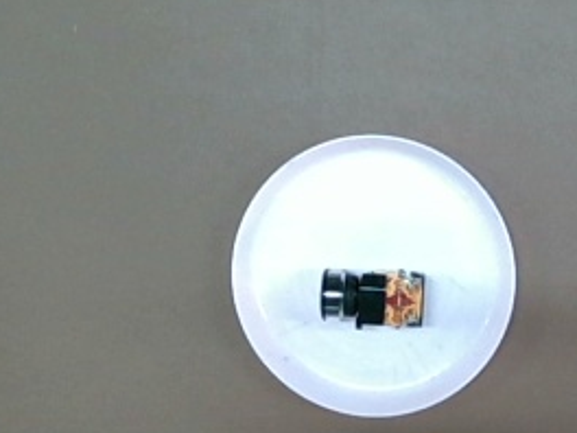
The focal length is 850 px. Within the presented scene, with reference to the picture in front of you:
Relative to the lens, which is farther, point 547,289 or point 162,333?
point 162,333

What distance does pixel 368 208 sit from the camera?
1.857 ft

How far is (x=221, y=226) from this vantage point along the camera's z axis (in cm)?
59.0

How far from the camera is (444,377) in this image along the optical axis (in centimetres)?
55.4

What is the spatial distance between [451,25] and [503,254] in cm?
15.0

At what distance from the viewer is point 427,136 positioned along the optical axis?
0.559 metres

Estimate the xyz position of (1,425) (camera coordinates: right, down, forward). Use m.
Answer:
(-0.201, 0.150, 0.629)

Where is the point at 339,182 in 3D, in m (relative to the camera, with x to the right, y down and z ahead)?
(0.035, -0.021, 0.568)

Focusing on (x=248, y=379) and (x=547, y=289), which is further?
(x=248, y=379)

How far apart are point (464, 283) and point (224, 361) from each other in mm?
175

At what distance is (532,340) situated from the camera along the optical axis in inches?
21.73

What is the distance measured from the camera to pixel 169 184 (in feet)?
1.951

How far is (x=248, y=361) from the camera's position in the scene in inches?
23.31

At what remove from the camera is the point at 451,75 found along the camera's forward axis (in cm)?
55.4

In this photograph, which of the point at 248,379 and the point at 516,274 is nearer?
the point at 516,274

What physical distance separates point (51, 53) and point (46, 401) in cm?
23.5

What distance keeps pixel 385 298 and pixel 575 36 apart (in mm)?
207

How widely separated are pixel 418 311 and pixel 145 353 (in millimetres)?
196

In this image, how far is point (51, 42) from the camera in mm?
604

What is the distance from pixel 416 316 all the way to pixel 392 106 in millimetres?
137

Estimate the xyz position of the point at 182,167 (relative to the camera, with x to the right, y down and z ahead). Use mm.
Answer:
(-67, -30, 592)
